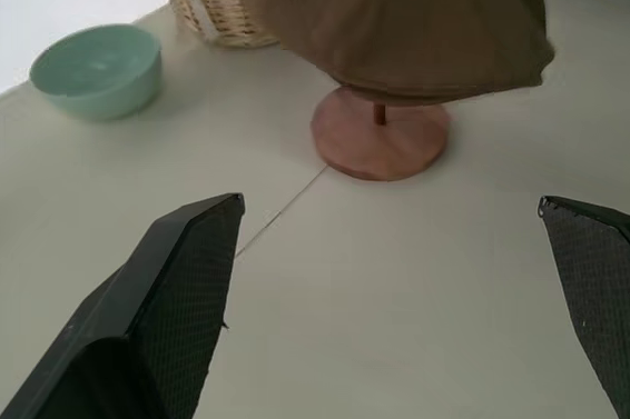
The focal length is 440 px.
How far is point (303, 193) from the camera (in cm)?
40.3
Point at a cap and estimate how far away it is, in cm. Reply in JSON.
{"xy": [396, 1], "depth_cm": 24.4}
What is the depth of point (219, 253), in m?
0.09
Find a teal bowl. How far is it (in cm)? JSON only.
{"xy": [99, 69], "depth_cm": 50.7}
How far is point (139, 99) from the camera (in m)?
0.47
